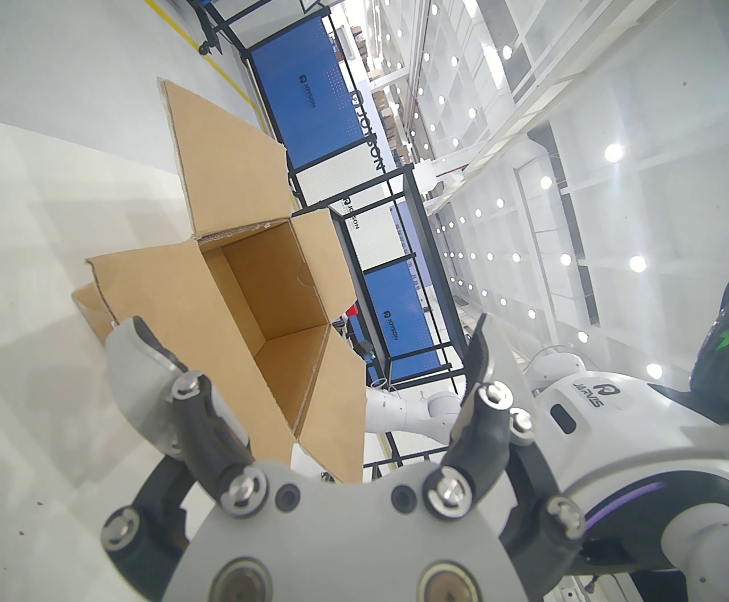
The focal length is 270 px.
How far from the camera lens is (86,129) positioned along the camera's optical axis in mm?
973

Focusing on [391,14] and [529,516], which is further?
[391,14]

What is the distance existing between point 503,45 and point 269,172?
570.1 centimetres

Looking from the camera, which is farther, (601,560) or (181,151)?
(601,560)

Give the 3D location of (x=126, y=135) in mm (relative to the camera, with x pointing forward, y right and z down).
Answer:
(1166, -1013, -774)

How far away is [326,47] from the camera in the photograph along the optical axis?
2.934 metres

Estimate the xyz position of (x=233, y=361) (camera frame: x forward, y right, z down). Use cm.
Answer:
(22.4, -9.5, 4.6)

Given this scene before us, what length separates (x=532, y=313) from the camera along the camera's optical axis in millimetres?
5489

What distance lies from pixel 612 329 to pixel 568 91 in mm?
3729

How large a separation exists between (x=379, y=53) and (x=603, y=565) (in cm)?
648.9

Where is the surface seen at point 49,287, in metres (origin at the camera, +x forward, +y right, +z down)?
(0.236, -0.281, -0.017)

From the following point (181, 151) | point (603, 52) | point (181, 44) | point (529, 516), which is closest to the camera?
point (529, 516)

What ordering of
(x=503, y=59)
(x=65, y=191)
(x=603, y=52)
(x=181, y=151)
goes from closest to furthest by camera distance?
(x=181, y=151), (x=65, y=191), (x=603, y=52), (x=503, y=59)

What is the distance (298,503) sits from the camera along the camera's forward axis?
0.056m

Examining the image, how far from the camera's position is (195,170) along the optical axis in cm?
22.7

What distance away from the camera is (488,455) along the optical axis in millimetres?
65

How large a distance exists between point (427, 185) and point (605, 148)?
2.653m

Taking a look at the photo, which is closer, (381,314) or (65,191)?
(65,191)

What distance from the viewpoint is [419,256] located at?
10.933 ft

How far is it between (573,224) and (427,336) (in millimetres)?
3306

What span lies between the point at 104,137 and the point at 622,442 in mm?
1783

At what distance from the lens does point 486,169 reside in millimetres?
5503

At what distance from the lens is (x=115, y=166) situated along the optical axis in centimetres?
35.6
